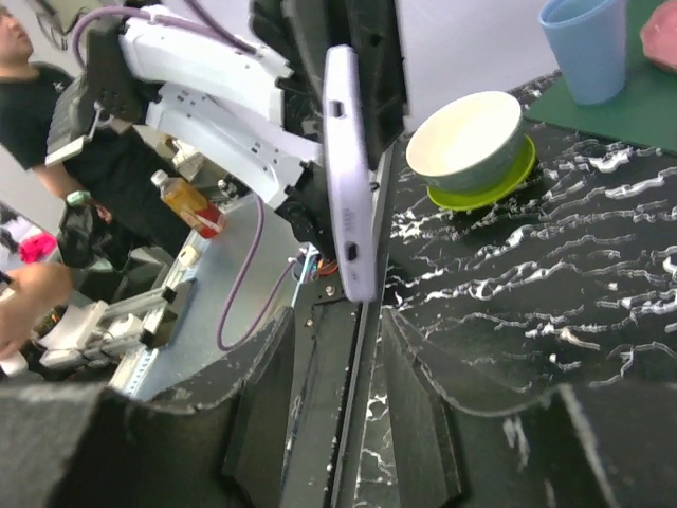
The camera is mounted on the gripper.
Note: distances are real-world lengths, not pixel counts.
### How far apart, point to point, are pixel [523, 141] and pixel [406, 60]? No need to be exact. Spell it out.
Thirty centimetres.

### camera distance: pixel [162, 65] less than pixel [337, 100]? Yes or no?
No.

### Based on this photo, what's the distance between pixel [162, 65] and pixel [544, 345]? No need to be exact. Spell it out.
Forty-seven centimetres.

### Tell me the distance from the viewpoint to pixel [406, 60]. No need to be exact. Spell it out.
Seventy-two centimetres.

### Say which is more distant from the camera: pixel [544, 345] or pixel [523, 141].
Pixel [523, 141].

